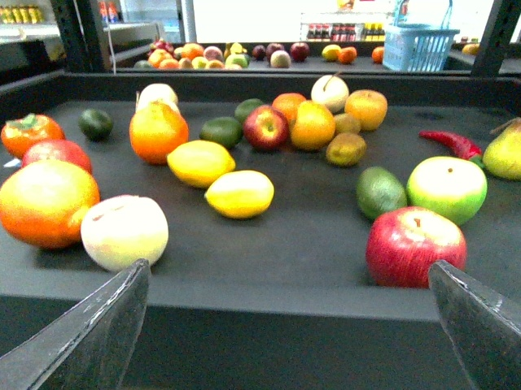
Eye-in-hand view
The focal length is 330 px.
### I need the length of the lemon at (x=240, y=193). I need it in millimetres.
85 millimetres

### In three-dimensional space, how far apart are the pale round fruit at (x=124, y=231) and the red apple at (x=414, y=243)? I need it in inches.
9 inches

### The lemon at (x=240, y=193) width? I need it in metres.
0.06 metres

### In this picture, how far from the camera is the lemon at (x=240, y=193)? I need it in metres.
0.38 metres

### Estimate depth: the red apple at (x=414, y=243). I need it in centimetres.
25 centimetres

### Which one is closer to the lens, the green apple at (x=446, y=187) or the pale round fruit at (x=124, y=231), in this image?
the pale round fruit

